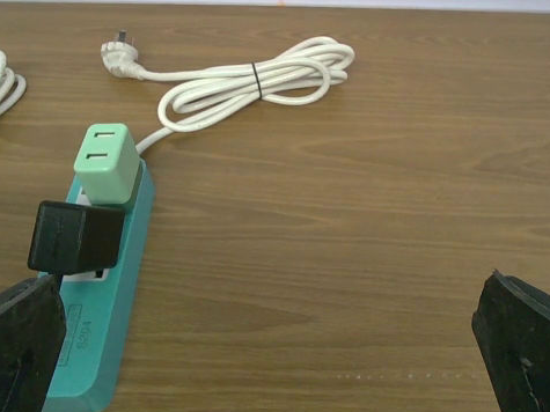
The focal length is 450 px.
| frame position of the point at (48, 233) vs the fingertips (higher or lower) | higher |
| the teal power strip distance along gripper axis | 11.8 cm |
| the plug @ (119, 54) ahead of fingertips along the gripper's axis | 34.8 cm |
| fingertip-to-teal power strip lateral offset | 9.6 cm to the left |
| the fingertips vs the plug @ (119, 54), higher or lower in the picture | lower |
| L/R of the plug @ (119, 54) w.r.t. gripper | left |
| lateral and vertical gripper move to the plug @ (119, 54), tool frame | 14.0 cm to the left and 3.6 cm down |
